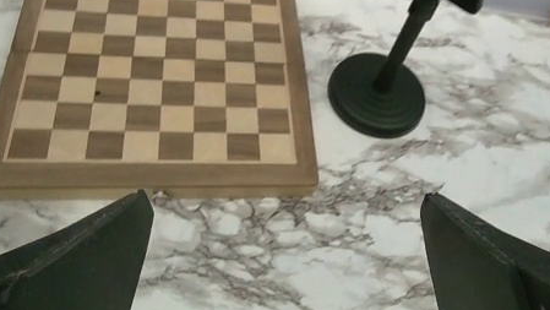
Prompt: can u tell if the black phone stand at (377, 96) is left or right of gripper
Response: right

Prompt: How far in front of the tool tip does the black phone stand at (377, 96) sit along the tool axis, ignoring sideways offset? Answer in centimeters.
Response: 29.9

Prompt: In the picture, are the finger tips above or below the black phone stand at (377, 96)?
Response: below

